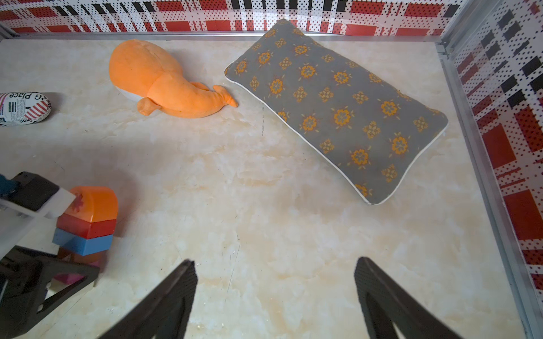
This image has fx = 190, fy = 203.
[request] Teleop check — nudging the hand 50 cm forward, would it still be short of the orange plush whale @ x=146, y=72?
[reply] no
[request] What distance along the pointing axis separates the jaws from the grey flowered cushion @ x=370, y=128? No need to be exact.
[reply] roughly 21 cm
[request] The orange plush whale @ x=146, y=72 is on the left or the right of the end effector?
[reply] left
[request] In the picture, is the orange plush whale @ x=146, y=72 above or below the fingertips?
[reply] above
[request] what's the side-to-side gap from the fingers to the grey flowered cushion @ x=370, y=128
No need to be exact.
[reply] right 14 cm
